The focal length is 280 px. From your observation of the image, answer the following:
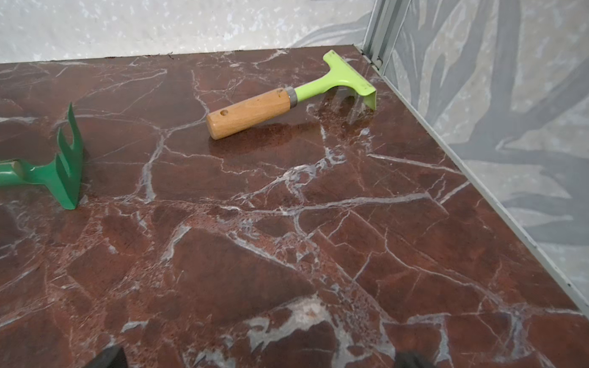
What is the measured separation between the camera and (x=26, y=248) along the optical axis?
0.169 metres

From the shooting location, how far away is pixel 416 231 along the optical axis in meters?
0.226

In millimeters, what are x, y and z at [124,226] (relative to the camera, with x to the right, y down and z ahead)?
(-124, 29, 191)

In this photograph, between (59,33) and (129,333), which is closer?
(129,333)

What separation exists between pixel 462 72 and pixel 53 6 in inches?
18.81

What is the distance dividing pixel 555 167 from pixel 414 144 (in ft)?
0.370

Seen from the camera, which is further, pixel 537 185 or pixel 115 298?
pixel 537 185

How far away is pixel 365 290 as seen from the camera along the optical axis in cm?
18.9

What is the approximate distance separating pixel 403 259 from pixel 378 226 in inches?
1.09

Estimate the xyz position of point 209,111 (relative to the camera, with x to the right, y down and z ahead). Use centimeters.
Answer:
(-8.9, -6.9, 28.8)

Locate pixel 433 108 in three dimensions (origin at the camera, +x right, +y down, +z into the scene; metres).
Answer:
(0.174, -0.088, 0.397)

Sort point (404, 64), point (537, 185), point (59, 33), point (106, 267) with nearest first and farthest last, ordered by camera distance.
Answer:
point (106, 267) < point (537, 185) < point (59, 33) < point (404, 64)

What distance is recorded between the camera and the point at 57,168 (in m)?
0.179

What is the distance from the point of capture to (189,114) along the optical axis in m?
0.281

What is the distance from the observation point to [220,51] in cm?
37.0

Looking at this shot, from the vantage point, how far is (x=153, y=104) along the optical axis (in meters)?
0.285

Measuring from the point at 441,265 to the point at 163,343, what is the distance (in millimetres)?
187

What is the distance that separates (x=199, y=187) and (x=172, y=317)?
9.7cm

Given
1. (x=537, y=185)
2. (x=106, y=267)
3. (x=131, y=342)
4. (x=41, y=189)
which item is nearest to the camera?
(x=131, y=342)

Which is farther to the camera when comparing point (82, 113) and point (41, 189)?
point (82, 113)

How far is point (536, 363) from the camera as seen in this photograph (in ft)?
0.580

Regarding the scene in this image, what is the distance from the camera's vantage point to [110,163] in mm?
226

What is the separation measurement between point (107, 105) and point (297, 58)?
233 millimetres
